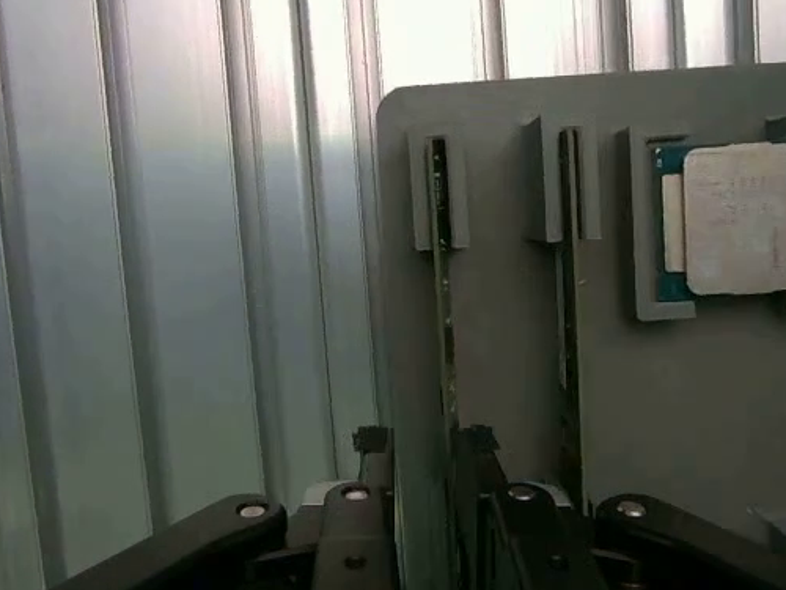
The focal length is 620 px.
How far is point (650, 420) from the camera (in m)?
0.195
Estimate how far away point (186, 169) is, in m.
0.200
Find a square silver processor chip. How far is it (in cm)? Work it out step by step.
Pixel: (752, 195)
Edges: (751, 143), (756, 293)
Span in the image = sqrt((756 - 751)**2 + (293 - 143)**2) = 150 px
Physical span ~ 4.3 cm
Distance from the camera = focal length * physical span / span in the image = 620 * 4.3 / 150 = 17.8 cm
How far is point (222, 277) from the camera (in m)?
0.202
